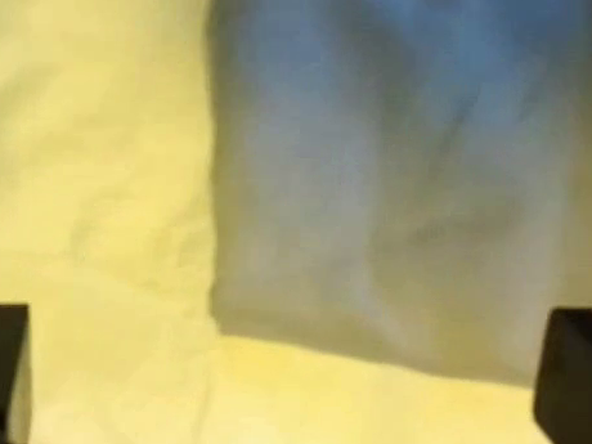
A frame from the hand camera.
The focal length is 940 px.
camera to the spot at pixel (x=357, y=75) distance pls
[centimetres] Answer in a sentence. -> From the viewpoint of this photo, the spot at pixel (x=357, y=75) is 28.5 centimeters away.
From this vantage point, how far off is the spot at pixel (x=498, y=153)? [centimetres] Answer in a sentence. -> In camera coordinates, the spot at pixel (x=498, y=153) has a depth of 29.6 centimeters.
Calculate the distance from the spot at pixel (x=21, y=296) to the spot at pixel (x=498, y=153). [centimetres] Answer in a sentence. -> From the spot at pixel (x=21, y=296) to the spot at pixel (x=498, y=153) it is 19.2 centimeters.
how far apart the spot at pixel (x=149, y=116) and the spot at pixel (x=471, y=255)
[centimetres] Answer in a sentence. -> From the spot at pixel (x=149, y=116) to the spot at pixel (x=471, y=255) it is 11.5 centimeters.
